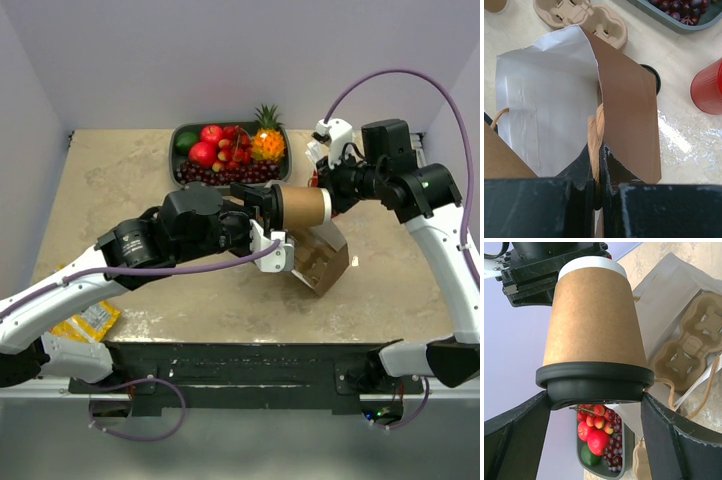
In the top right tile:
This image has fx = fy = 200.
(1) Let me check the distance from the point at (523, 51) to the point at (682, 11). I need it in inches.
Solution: Approximately 13.4in.
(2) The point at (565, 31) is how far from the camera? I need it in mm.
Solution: Approximately 176mm.
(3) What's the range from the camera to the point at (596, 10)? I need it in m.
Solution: Approximately 0.391m.
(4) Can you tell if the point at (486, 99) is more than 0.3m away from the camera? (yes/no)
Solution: Yes.
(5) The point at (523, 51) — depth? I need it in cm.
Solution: Approximately 20.6cm.
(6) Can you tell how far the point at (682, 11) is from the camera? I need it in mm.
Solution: Approximately 394mm.
